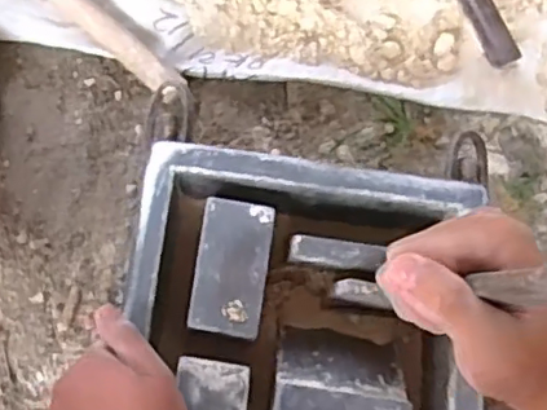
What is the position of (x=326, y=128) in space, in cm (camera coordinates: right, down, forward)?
(4.6, -6.9, 69.6)

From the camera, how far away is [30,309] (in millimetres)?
628

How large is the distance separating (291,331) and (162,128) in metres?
0.188

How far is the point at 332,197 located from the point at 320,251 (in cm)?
4.3

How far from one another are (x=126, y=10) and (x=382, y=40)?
233mm

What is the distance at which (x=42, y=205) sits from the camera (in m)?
0.651

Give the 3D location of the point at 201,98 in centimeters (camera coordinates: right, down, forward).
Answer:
(-6.7, -9.6, 68.5)

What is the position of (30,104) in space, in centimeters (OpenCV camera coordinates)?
(-22.3, -9.3, 67.3)

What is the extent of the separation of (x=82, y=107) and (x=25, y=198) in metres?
0.097

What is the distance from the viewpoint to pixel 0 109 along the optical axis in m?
0.670

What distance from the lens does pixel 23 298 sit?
0.628 m

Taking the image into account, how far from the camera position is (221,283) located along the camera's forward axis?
52.7 centimetres

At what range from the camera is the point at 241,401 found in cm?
50.7

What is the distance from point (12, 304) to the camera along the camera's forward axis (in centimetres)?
62.8

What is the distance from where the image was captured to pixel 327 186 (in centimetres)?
55.5

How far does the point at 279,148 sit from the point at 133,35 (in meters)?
0.164

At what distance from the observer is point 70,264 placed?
2.093 ft
